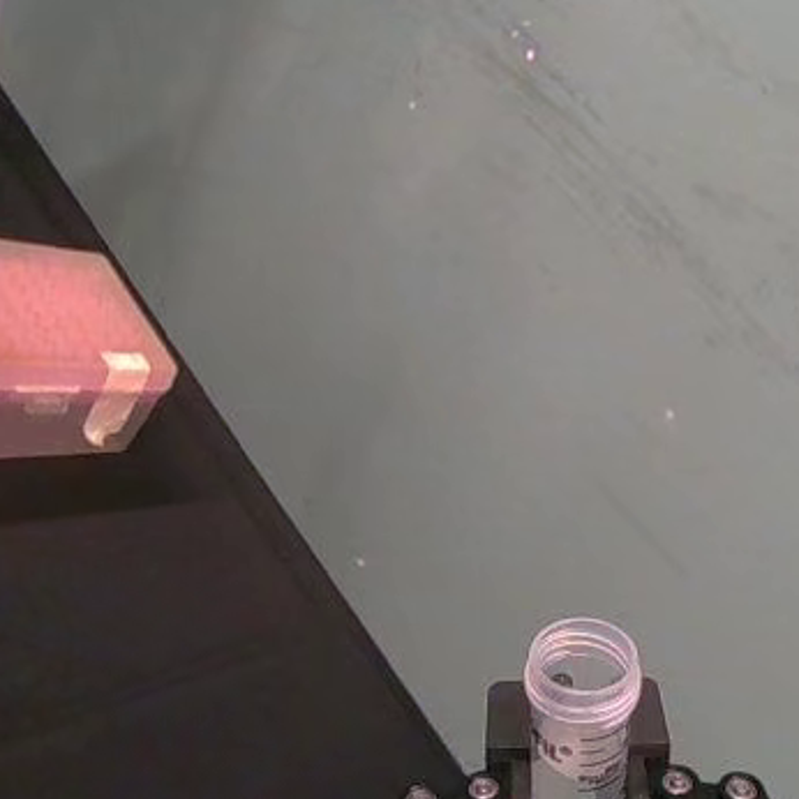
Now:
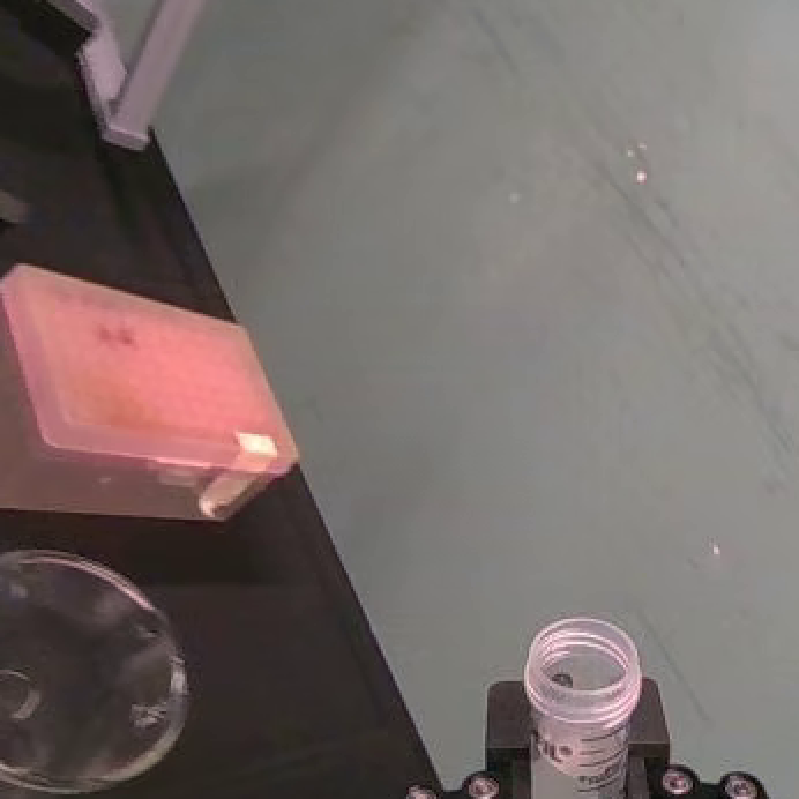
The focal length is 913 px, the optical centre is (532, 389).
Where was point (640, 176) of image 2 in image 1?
[530, 54]
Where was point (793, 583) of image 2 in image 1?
[747, 429]
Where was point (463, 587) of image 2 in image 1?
[435, 503]
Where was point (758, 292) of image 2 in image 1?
[664, 146]
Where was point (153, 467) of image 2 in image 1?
[16, 398]
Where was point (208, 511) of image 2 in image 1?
[99, 441]
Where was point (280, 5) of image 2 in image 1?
out of view
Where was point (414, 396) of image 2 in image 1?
[353, 325]
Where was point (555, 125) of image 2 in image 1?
[436, 21]
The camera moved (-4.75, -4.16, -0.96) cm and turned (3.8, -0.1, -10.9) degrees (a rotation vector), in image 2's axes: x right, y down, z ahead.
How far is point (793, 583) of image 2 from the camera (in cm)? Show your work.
Same point in image 1: (747, 429)
Lens distortion: small
Without the rotation = (747, 429) rotated by (-3.8, 0.1, 10.9) degrees = (733, 530)
Parallax in x = 733 - 793 = -60 px
Pixels from centre = 733 - 532 = 201 px
Depth = (focal length × move right - pixels from centre × move ahead) / parallax = (913 × (-4.75) - 201 × (-0.96)) / (-60) = (-4336.75 - (-192.96)) / (-60) = -4143.79 / (-60) = 69.1 cm
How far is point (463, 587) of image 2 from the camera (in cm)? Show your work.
Same point in image 1: (435, 503)
Lens distortion: small
Without the rotation = (435, 503) rotated by (-3.8, 0.1, 10.9) degrees = (410, 544)
Parallax in x = 410 - 463 = -53 px
Pixels from centre = 410 - 532 = -122 px
Depth = (focal length × move right - pixels from centre × move ahead) / parallax = (913 × (-4.75) - (-122) × (-0.96)) / (-53) = (-4336.75 - 117.12) / (-53) = -4453.87 / (-53) = 84.0 cm
